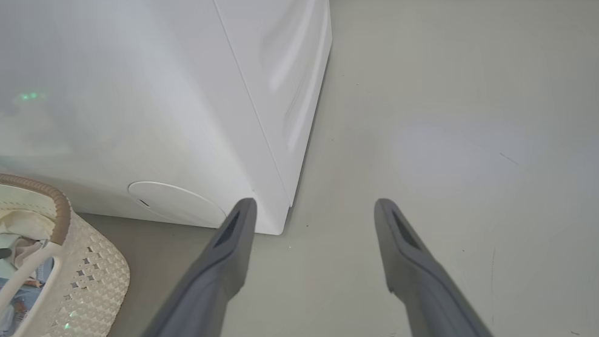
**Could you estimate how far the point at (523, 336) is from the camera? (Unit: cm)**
Roughly 26.6 cm.

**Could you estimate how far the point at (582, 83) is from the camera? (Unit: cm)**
Roughly 41.1 cm.

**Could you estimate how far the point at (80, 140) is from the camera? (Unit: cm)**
Roughly 24.5 cm.

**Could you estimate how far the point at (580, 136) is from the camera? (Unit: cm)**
Roughly 36.6 cm.

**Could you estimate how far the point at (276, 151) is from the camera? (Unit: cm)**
Roughly 30.2 cm.

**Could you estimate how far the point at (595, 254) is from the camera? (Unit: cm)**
Roughly 28.9 cm.

